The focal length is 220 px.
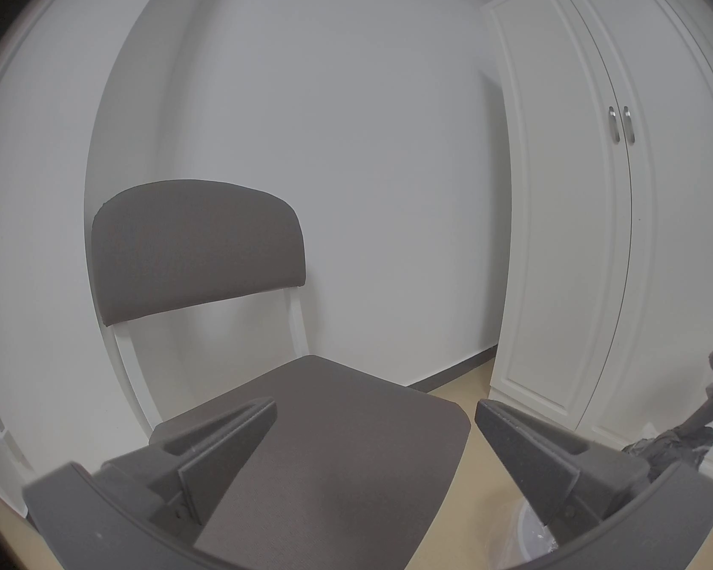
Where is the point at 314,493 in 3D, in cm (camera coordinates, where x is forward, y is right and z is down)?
(17.2, -4.8, 21.6)

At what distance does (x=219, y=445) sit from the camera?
0.179 feet

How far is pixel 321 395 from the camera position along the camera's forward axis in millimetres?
344

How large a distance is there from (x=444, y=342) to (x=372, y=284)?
473 millimetres

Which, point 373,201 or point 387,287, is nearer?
point 373,201

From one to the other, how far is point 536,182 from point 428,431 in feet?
2.57

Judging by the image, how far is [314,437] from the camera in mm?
252

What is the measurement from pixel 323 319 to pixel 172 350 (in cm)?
43.9

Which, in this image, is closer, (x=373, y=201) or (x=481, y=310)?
(x=373, y=201)

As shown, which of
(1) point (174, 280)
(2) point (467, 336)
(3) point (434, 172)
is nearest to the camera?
(1) point (174, 280)

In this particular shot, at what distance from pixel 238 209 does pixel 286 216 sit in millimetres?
102

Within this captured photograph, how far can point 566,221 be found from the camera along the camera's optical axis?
1.563 feet

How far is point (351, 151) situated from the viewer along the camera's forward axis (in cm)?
60.0

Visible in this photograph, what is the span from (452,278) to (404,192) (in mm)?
402

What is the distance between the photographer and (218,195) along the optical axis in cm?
33.2

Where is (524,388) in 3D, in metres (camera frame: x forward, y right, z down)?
(0.644, 0.638, 0.391)

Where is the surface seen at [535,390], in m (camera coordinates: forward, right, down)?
(0.602, 0.653, 0.384)

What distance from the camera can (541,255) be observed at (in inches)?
22.47

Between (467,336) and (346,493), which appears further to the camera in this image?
(467,336)

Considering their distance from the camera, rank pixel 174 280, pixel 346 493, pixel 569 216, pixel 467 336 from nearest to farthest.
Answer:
pixel 346 493 → pixel 174 280 → pixel 569 216 → pixel 467 336

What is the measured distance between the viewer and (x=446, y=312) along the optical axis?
877mm

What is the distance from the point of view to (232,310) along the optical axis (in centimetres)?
54.0

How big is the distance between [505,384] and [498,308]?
0.47m
